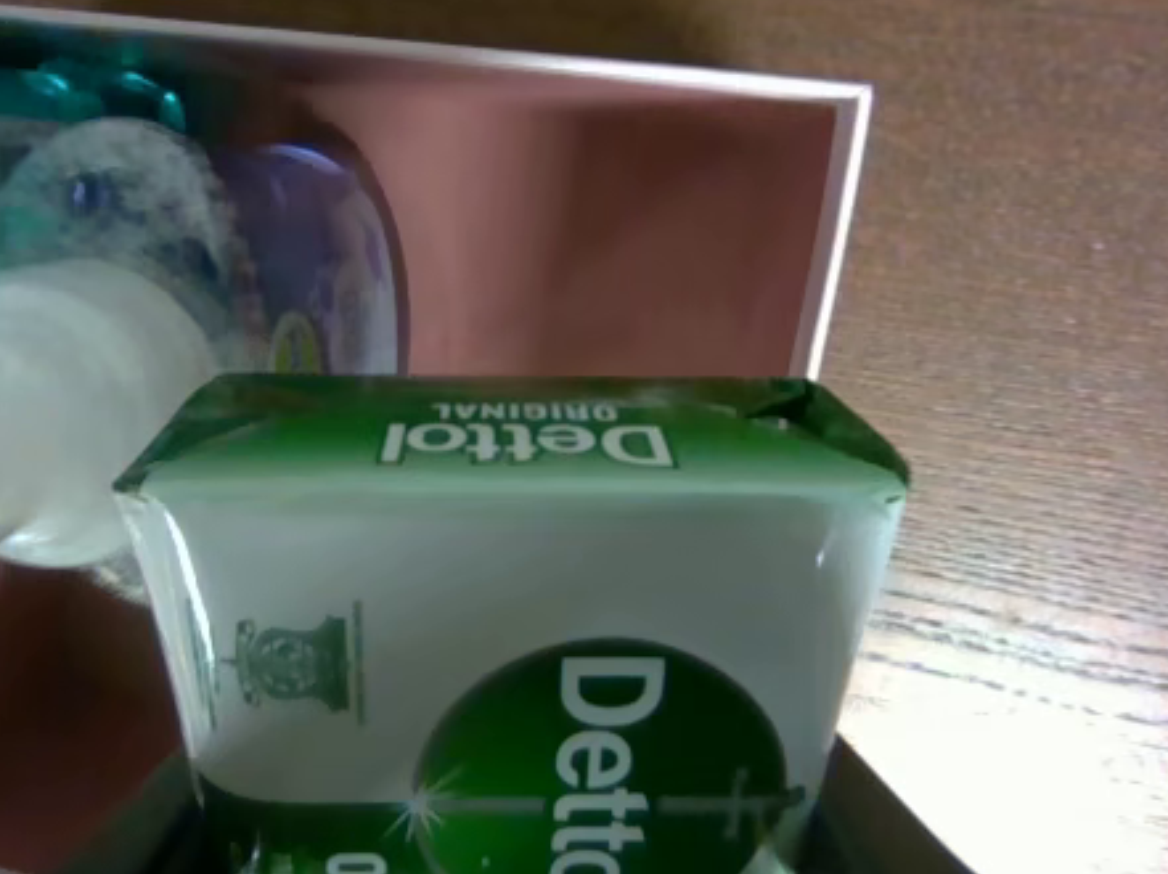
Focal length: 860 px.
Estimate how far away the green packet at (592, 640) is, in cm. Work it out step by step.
Actual span ≈ 5.1 cm
Opposite edges: (162, 640), (856, 640)
Span in pixels = 856 − 162 = 694 px
Distance from the camera = focal length × actual span / span in pixels = 860 × 5.1 / 694 = 6.3 cm
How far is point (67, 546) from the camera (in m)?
0.116
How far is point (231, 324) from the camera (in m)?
0.135
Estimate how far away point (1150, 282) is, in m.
0.199
